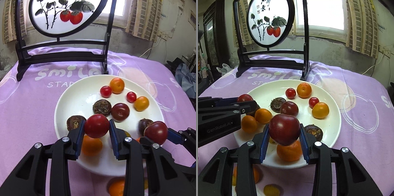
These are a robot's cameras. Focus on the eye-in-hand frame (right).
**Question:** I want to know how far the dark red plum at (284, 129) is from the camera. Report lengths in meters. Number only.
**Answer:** 0.095

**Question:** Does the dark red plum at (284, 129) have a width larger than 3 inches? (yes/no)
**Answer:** No.

